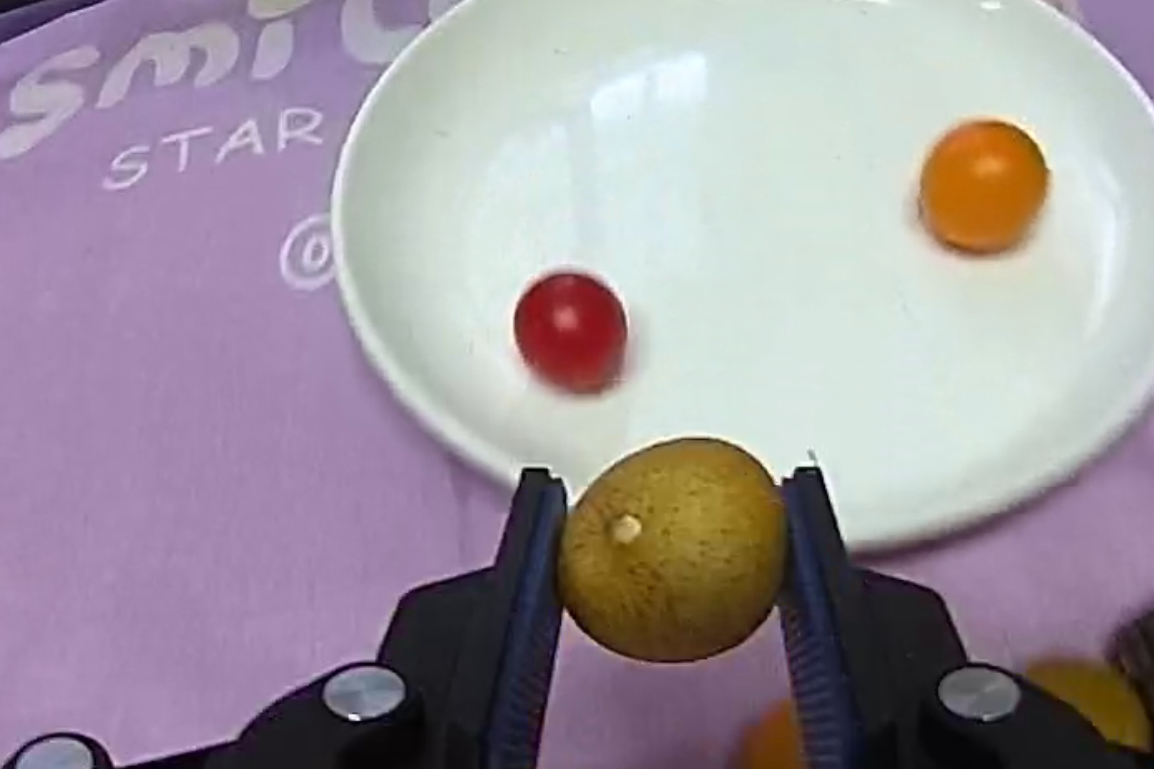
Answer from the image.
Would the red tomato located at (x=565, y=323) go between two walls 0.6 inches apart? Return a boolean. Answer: False
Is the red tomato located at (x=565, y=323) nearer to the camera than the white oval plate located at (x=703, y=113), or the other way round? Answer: The red tomato
